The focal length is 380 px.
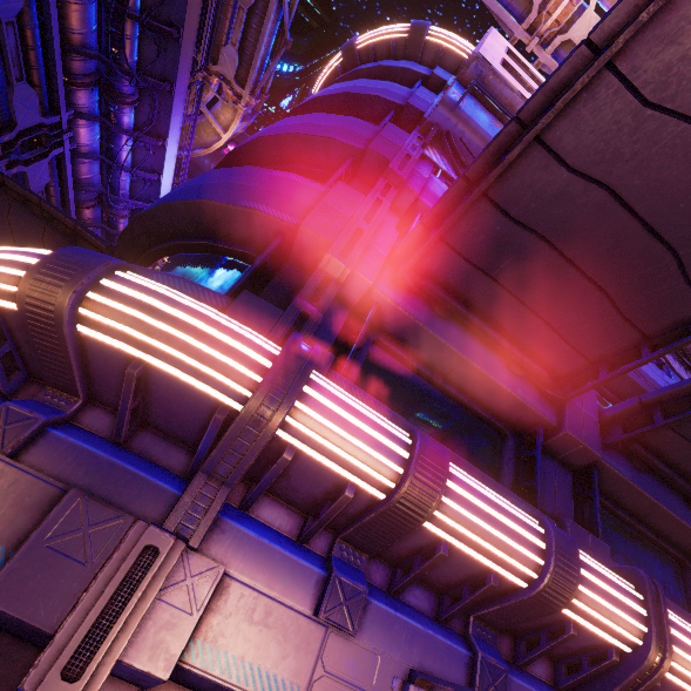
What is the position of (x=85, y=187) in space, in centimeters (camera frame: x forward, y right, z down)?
(1429, -979, -594)

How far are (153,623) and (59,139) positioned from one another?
14269 millimetres

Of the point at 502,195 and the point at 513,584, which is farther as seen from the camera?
the point at 502,195

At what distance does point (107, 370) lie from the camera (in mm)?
3360

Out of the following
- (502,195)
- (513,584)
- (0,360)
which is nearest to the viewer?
(0,360)

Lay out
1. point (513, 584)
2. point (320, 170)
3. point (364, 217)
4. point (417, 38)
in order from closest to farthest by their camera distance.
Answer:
point (513, 584) → point (364, 217) → point (320, 170) → point (417, 38)

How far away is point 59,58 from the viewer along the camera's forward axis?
10022 mm

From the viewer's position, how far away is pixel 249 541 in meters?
3.33

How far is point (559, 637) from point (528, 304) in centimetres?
431

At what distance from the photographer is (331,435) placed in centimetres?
331

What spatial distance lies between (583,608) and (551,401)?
134 inches

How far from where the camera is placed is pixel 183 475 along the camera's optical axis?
347 centimetres

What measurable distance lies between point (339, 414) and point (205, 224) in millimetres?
4131

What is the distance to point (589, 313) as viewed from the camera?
572 centimetres

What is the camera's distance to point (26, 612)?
92.1 inches

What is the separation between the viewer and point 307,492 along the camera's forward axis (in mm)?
3628

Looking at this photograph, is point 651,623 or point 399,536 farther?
point 651,623

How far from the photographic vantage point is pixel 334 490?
11.6 ft

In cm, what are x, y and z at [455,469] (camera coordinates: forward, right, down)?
(383, 113, 128)

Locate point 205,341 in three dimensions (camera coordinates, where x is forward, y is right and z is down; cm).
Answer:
(317, -118, -3)

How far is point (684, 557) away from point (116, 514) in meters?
10.2

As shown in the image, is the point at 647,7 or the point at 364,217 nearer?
the point at 647,7

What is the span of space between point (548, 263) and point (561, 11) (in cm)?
1153
